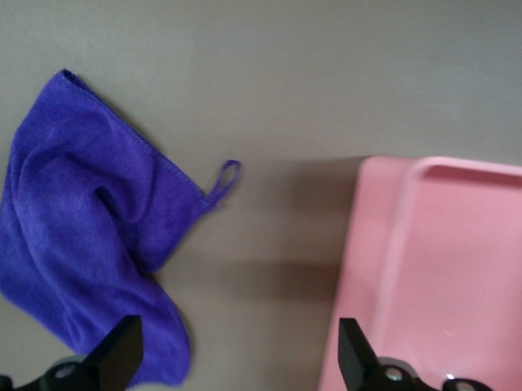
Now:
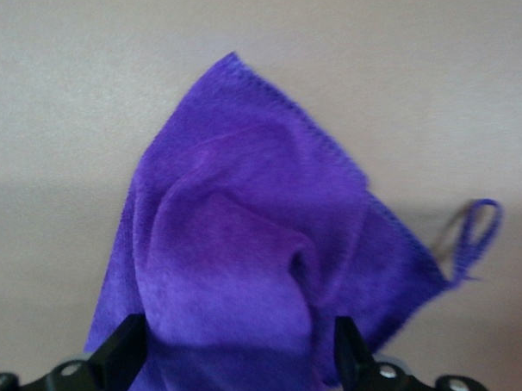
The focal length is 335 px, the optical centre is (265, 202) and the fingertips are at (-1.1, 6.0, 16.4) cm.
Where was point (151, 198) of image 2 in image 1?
[20, 158]
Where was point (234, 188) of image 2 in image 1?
[77, 152]
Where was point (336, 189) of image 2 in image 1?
[134, 153]
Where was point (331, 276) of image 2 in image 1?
[138, 205]
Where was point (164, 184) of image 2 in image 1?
[28, 149]
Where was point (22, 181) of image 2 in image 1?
out of view
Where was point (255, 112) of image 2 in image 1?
[85, 106]
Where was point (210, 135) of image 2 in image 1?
[58, 119]
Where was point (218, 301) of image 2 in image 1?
[56, 215]
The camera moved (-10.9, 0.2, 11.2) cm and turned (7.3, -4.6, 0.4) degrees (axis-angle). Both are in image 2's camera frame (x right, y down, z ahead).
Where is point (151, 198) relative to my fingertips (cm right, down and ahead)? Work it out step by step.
In image 1: (20, 158)
Lens distortion: small
With the camera's turn undone = (20, 158) rotated by (-7.3, 4.6, -0.4) degrees = (61, 204)
Parallax in x = 61 − 151 = -90 px
Pixels from centre = 61 − 265 = -204 px
Depth = (focal length × move right − pixels from centre × move ahead) ÷ parallax = (335 × (-10.9) − (-204) × 11.2) ÷ (-90) = (-3651.5 − (-2284.8)) ÷ (-90) = -1366.7 ÷ (-90) = 15.2 cm
Right of the camera = (x − centre x) × depth ÷ focal length = (151 − 265) × 15.2 ÷ 335 = -5.2 cm
Down from the camera = (y − centre y) × depth ÷ focal length = (198 − 202) × 15.2 ÷ 335 = -0.2 cm
Offset = (right, down, depth) − fingertips = (-5.2, -0.2, 15.2) − (-1.1, 6.0, 16.4) = (-4.1, -6.2, -1.2) cm
Would the fingertips close on that exact spot? no
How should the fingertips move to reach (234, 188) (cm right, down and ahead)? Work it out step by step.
In image 1: (77, 152)
Lens distortion: small
With the camera's turn undone = (77, 152) rotated by (-7.3, 4.6, -0.4) degrees = (112, 197)
Parallax in x = 112 − 234 = -122 px
Pixels from centre = 112 − 265 = -153 px
Depth = (focal length × move right − pixels from centre × move ahead) ÷ parallax = (335 × (-10.9) − (-153) × 11.2) ÷ (-122) = (-3651.5 − (-1713.6)) ÷ (-122) = -1937.9 ÷ (-122) = 15.9 cm
Right of the camera = (x − centre x) × depth ÷ focal length = (234 − 265) × 15.9 ÷ 335 = -1.5 cm
Down from the camera = (y − centre y) × depth ÷ focal length = (188 − 202) × 15.9 ÷ 335 = -0.7 cm
Offset = (right, down, depth) − fingertips = (-1.5, -0.7, 15.9) − (-1.1, 6.0, 16.4) = (-0.4, -6.7, -0.5) cm
Would the fingertips close on that exact spot? no
